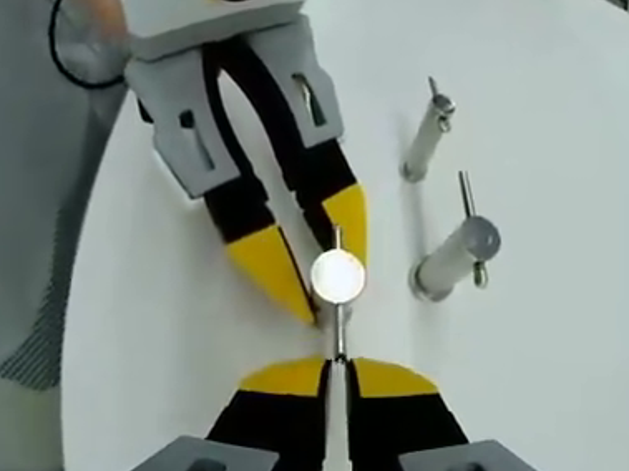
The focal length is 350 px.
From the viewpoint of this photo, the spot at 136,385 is 0.16 meters away.
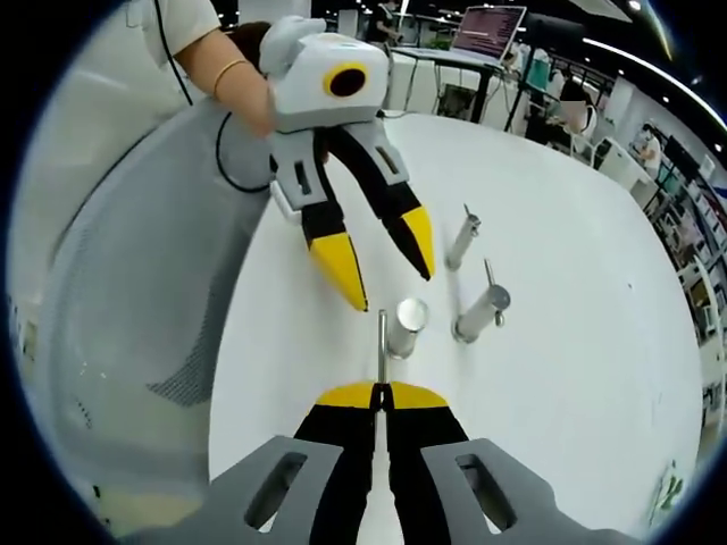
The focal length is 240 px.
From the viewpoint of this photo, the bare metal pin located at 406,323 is 0.13 meters away.
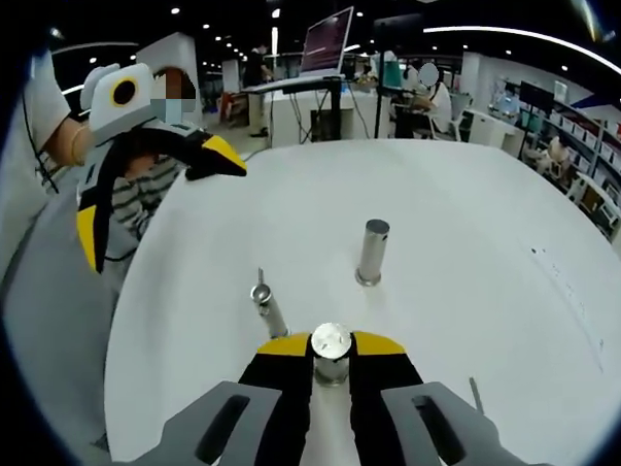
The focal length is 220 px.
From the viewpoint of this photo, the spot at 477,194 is 0.32 meters away.
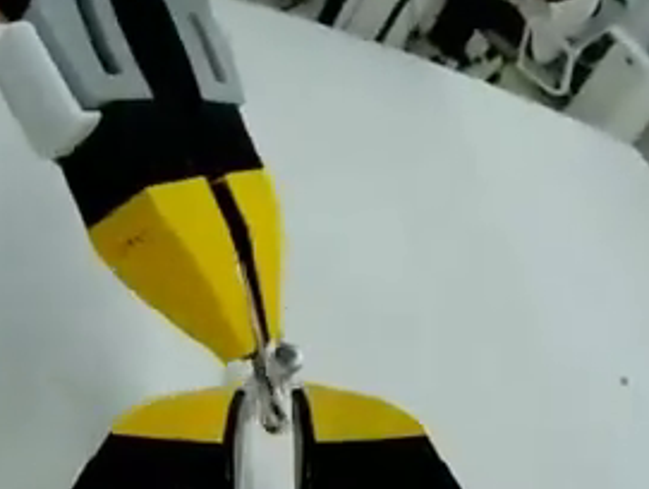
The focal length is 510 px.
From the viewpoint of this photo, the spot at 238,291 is 0.12 meters away.
